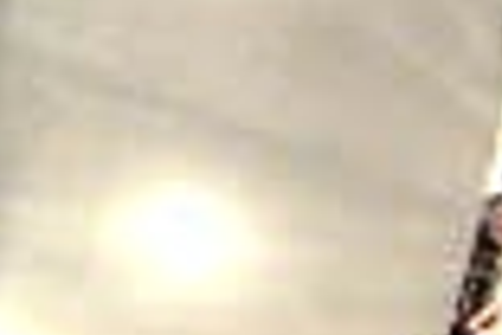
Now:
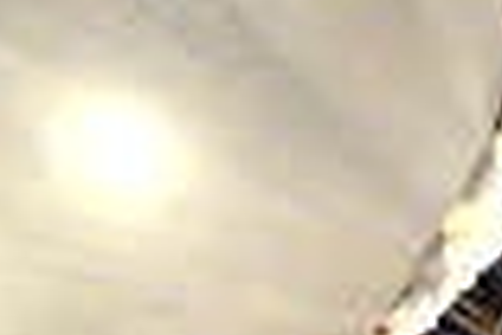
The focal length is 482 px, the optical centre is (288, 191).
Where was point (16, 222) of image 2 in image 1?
[68, 323]
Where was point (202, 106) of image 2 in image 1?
[189, 190]
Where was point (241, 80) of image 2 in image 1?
[215, 158]
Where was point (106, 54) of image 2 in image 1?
[95, 178]
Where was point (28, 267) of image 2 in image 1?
out of view
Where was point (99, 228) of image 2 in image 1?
[138, 311]
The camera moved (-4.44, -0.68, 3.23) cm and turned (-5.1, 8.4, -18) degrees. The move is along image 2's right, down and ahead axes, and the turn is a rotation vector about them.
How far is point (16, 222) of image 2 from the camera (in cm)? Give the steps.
In image 1: (68, 323)
Lens distortion: too large to triangulate
Estimated depth: about 16.6 cm
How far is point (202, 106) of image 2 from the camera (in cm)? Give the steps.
In image 1: (189, 190)
Lens distortion: small
With the camera's turn undone = (189, 190) rotated by (5.1, -8.4, 18) degrees = (125, 103)
Disparity in x = 125 - 202 = -77 px
Pixels from centre = 125 - 288 = -163 px
Depth = (focal length * move right - pixels from centre * move ahead) / disparity = (482 * (-4.44) - (-163) * 3.23) / (-77) = (-2140.08 - (-526.49)) / (-77) = -1613.59 / (-77) = 21.0 cm
